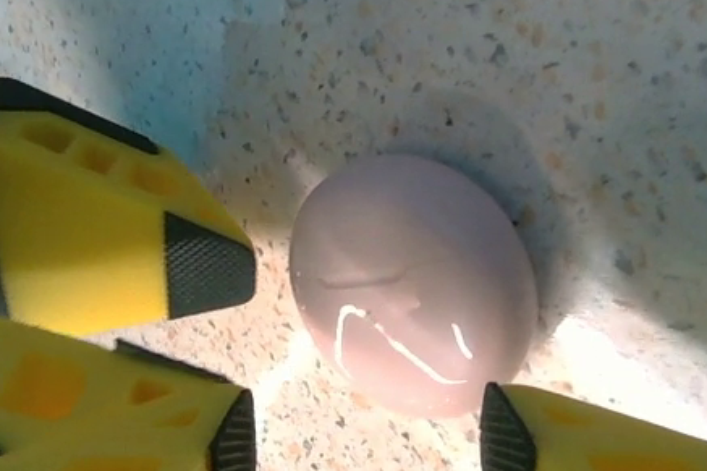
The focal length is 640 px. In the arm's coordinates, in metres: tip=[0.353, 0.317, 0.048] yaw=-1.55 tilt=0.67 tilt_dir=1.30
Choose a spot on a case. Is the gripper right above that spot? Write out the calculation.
Case: at (413, 279)
Where the gripper would land: (426, 364)
Error right in the picture ≈ -0.003 m
Error up in the picture ≈ 0.014 m
Picture right, in the arm's axes = (cos(yaw), sin(yaw)) = (cos(-1.55), sin(-1.55)) = (0.021, -1.000)
Picture up, in the arm's axes = (-sin(yaw), cos(yaw)) = (1.000, 0.021)
Move = error right × picture right + error up × picture up = -0.003 × (0.021, -1.000) + 0.014 × (1.000, 0.021) = (0.014, 0.003) m
New position = tip + move = (0.353, 0.317) + (0.014, 0.003) = (0.367, 0.320) m
Distance to move = √(0.014² + 0.003²) = 0.014 m
Lined up (within 0.02 m)? 0.014 < 0.02, so yes
